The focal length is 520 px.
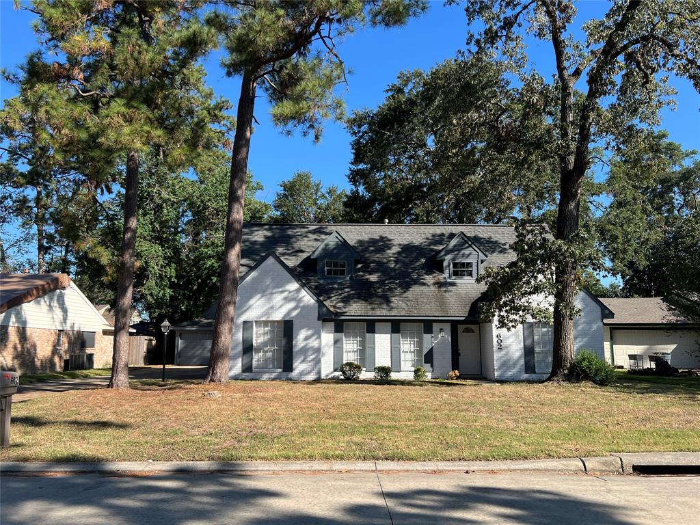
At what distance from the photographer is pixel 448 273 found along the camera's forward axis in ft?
73.1

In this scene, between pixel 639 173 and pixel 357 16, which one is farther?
pixel 639 173

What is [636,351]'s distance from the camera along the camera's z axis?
29.1 meters

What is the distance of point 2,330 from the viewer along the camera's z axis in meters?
21.5

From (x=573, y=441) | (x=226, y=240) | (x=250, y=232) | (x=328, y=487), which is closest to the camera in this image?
(x=328, y=487)

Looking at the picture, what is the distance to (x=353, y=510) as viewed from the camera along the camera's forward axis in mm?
5359

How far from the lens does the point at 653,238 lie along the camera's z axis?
33062 millimetres

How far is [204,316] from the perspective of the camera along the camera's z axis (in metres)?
20.5

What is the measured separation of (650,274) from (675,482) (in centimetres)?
4119

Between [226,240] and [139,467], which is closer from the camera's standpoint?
[139,467]

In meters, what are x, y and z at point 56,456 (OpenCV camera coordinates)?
(-4.19, 2.77, 7.48)

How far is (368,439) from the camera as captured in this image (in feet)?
27.6

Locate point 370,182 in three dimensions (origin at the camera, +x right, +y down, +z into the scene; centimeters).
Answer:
(133, -508, 3344)

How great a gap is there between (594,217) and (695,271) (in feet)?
43.8

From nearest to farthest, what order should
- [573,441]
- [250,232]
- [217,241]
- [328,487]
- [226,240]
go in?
1. [328,487]
2. [573,441]
3. [226,240]
4. [250,232]
5. [217,241]

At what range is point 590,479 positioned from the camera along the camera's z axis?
22.3 ft

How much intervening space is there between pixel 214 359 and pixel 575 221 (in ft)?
40.1

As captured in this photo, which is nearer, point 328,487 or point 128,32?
point 328,487

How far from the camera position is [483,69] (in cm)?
1758

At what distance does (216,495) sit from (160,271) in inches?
1207

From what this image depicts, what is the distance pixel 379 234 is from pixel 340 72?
981cm

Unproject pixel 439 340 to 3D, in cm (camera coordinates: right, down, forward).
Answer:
(354, 308, 2064)

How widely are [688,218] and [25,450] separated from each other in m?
41.6
